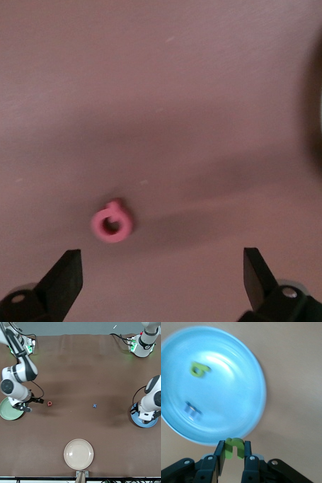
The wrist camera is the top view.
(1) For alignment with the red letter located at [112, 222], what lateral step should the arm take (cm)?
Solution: left 4.9
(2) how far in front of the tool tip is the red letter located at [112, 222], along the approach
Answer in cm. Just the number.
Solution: 7.7
